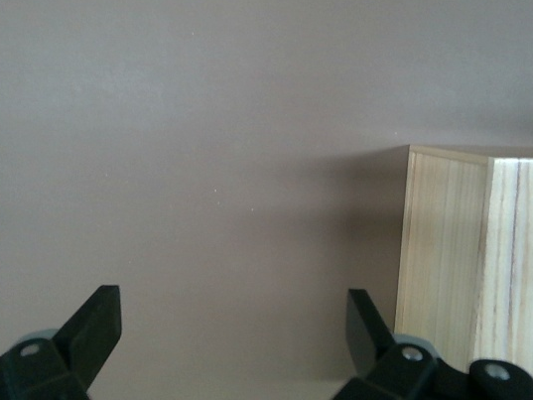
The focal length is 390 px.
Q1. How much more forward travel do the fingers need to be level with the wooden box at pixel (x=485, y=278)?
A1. I'd say 253 mm.

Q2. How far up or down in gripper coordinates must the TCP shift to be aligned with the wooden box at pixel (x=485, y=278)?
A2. It's 85 mm down.

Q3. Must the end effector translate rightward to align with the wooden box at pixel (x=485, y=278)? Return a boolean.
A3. true

